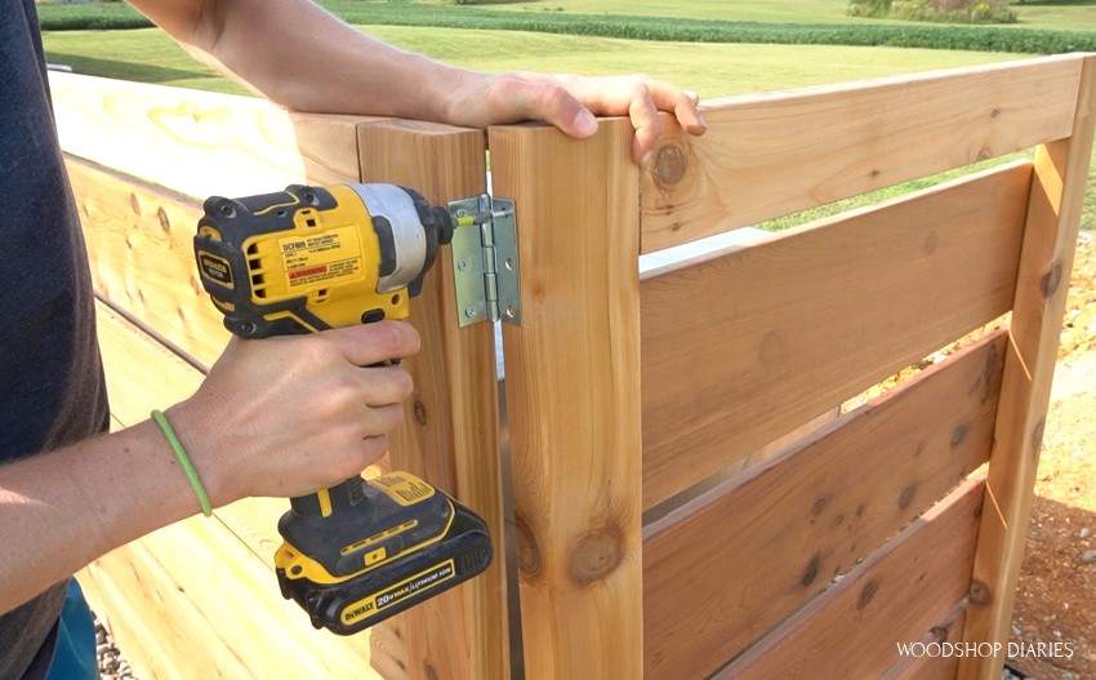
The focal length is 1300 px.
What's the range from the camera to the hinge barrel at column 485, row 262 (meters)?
Around 0.714 meters.
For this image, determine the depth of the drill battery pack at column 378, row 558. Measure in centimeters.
68.7 centimeters.
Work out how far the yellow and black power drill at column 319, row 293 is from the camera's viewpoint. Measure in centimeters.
That's 64.2 centimeters.
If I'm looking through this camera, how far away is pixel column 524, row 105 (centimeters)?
Around 69.0 centimeters.
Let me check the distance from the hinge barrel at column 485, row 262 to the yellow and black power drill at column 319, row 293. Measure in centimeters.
It's about 10.8 centimeters.
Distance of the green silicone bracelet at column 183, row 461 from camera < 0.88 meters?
Yes.
